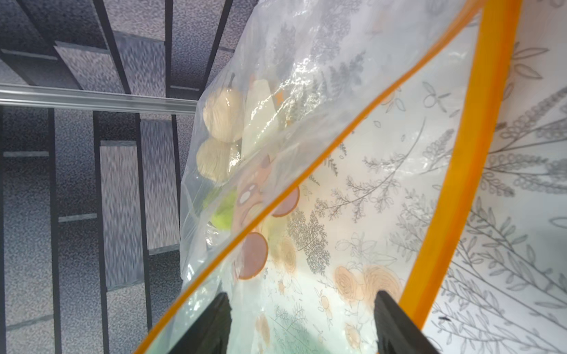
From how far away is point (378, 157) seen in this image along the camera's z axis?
15.5cm

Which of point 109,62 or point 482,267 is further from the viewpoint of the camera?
point 109,62

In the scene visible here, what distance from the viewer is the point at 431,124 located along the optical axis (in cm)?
12.1

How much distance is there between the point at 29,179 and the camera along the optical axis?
1.900 feet

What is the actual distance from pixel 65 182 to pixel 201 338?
2.428 feet

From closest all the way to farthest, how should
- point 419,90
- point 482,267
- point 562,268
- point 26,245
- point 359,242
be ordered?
point 562,268, point 482,267, point 419,90, point 359,242, point 26,245

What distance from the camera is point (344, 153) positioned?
0.608 ft

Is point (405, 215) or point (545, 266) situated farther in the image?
point (405, 215)

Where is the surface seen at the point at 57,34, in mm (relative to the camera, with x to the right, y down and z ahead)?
(-405, -239, 439)

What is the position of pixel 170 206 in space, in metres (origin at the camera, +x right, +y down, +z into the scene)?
(-0.328, 0.080, 0.699)

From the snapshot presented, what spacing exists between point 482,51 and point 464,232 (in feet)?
0.264

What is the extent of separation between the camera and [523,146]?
0.088m

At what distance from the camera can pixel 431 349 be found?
0.064 meters

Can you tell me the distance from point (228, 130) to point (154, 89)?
0.439 m

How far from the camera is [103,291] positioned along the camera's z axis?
2.018ft

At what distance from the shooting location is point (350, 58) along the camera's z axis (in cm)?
17.3

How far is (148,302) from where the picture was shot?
652 mm

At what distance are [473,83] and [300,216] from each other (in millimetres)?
188

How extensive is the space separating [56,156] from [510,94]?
831 mm

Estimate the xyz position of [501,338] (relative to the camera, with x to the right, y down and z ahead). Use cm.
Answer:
(10.0, 6.9, 9.9)

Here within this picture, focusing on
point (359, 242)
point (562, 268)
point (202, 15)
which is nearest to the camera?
point (562, 268)

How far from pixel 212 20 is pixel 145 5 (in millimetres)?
105

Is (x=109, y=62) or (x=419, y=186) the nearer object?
(x=419, y=186)
